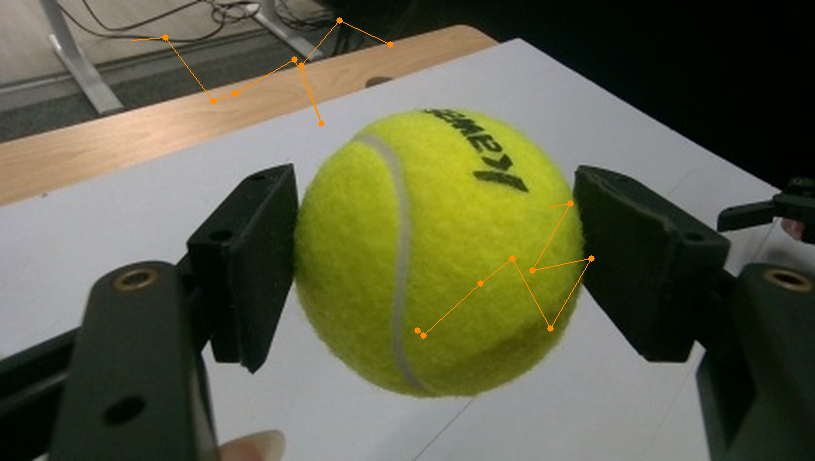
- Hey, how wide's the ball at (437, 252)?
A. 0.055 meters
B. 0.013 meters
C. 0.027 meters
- A.
